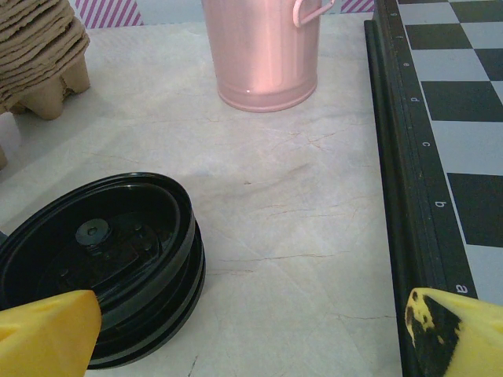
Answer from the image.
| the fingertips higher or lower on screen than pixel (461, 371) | higher |
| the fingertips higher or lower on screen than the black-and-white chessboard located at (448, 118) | lower |
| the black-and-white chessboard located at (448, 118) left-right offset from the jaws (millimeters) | right 112 |
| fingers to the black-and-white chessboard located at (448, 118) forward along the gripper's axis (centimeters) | 11 |
